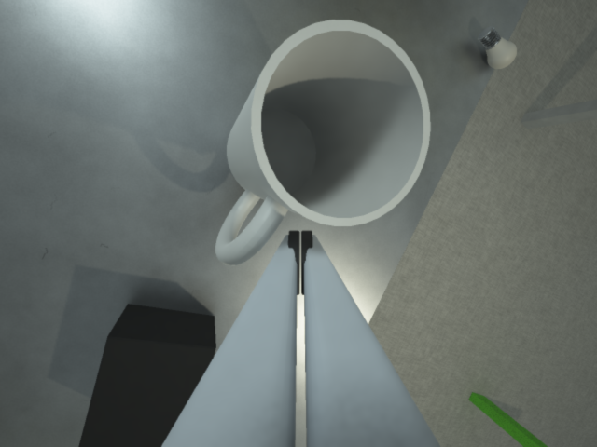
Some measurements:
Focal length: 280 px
The z-distance from the camera to the mug @ [326, 134] is 18.1 centimeters.
The camera depth at point [212, 79] is 18.0 centimeters.
The estimated depth of the bulb @ [497, 48] from the camera is 22.6 centimeters.
The straight-line distance between the bulb @ [497, 48] and the mug @ [326, 134] is 16.9 centimeters.
The distance of point [149, 179] from the box @ [147, 375] is about 11.5 centimeters.
Looking at the box @ [147, 375] and point [580, 155], the one further back is point [580, 155].
Seen from the camera, point [428, 314] lies at a depth of 140.0 centimeters.
